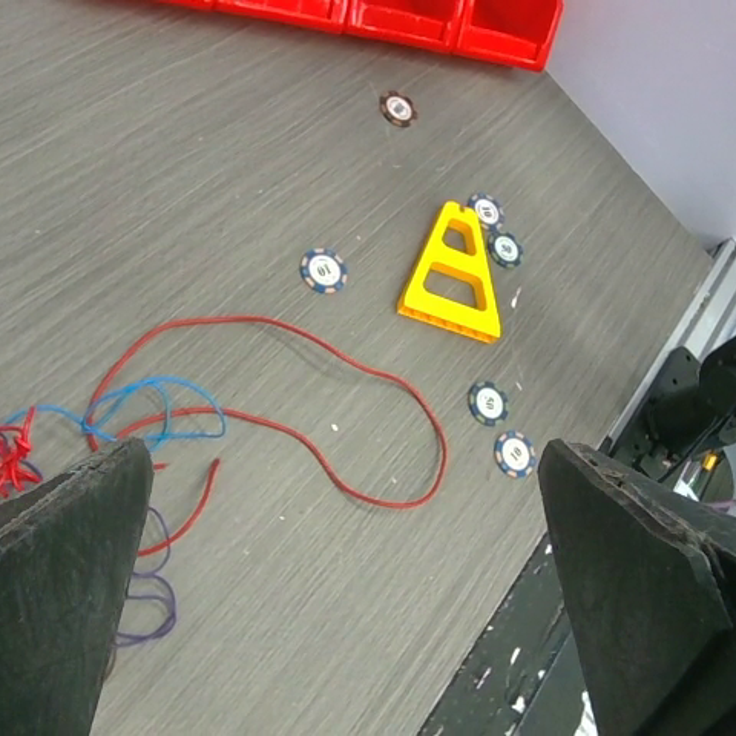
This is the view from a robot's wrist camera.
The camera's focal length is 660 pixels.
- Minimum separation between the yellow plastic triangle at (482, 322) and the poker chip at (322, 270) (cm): 4.9 centimetres
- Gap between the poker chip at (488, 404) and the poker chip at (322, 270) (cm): 14.1 centimetres
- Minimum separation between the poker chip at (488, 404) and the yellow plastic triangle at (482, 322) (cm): 3.9 centimetres
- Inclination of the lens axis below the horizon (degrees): 58 deg
